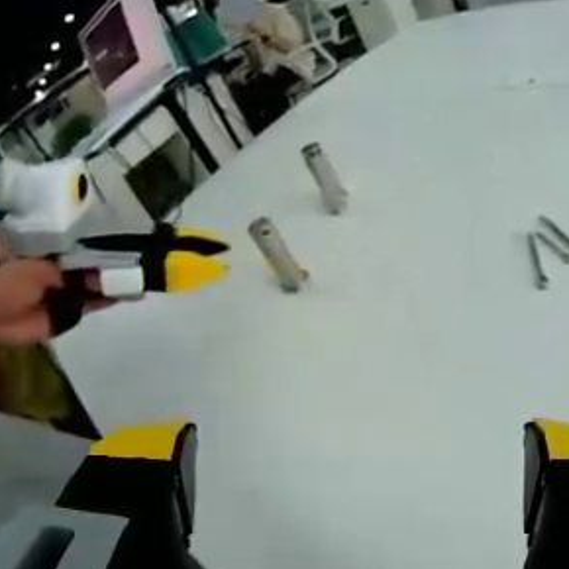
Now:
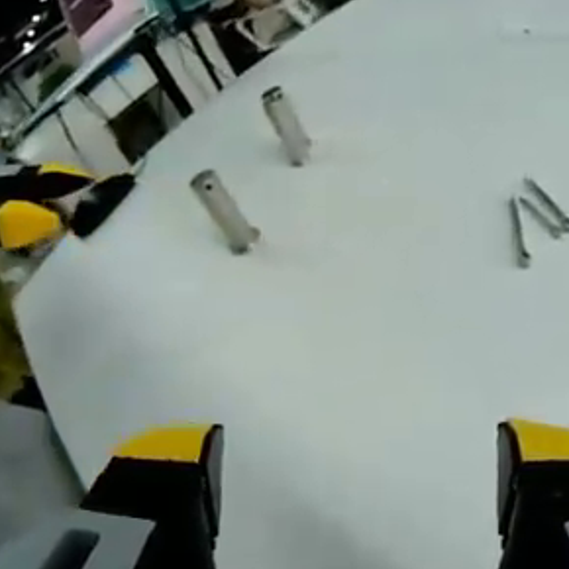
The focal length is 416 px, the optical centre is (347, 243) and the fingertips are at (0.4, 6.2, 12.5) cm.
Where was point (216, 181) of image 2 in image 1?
[272, 227]
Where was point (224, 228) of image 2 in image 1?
[277, 270]
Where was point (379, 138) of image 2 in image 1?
[409, 188]
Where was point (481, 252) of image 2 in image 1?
[501, 284]
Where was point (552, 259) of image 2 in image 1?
[566, 285]
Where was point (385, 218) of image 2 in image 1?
[421, 257]
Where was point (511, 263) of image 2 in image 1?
[529, 290]
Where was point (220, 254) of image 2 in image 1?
[273, 294]
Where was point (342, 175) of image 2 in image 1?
[375, 221]
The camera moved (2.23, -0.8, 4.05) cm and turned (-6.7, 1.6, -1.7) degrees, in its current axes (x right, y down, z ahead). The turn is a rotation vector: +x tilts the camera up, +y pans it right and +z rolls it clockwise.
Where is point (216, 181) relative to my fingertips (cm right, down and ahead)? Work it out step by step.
Same point in image 1: (272, 227)
Lens distortion: too large to triangulate
Depth ≈ 27.0 cm
Right of the camera ≈ -8.8 cm
Down from the camera ≈ -4.2 cm
Offset = (right, down, depth) - fingertips = (-8.8, -4.2, 27.0) - (0.4, 6.2, 12.5) = (-9.2, -10.4, 14.5) cm
Between the fingers? no
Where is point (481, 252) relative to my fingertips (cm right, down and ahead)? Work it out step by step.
Same point in image 1: (501, 284)
Lens distortion: too large to triangulate
Depth ≈ 21.7 cm
Right of the camera ≈ 7.2 cm
Down from the camera ≈ 0.5 cm
Offset = (right, down, depth) - fingertips = (7.2, 0.5, 21.7) - (0.4, 6.2, 12.5) = (6.8, -5.7, 9.2) cm
Between the fingers? no
